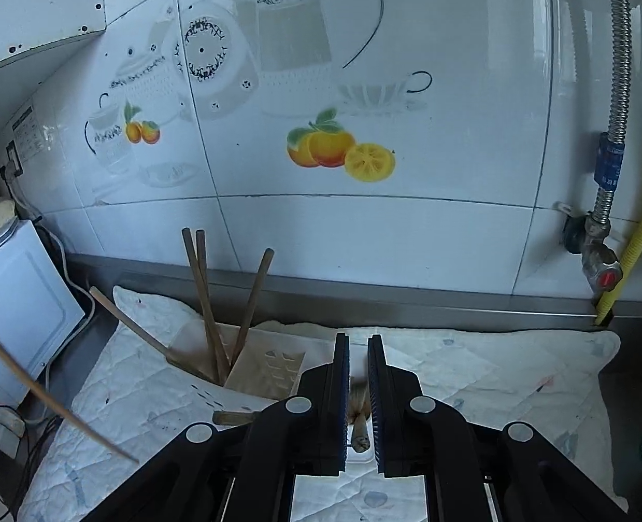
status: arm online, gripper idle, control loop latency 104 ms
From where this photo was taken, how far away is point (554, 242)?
I'd estimate 25 centimeters.
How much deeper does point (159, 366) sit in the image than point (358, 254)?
The gap is 10 centimeters.
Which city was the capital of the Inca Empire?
Cusco was the capital of the Inca Empire.
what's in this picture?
A black two-jaw gripper reaches toward a white basket with wooden sticks on a quilted cloth, against white tiles printed with fruit and kitchenware.
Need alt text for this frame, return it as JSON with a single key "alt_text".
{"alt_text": "Black gripper jaws over a white quilted cloth with a white basket and wooden sticks, in front of a tiled wall"}
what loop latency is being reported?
104 ms
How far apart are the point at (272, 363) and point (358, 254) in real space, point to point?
Around 14 centimeters, point to point.
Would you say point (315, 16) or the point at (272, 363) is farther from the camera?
The point at (272, 363), it's more distant.
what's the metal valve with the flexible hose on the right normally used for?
turning a supply line on or off
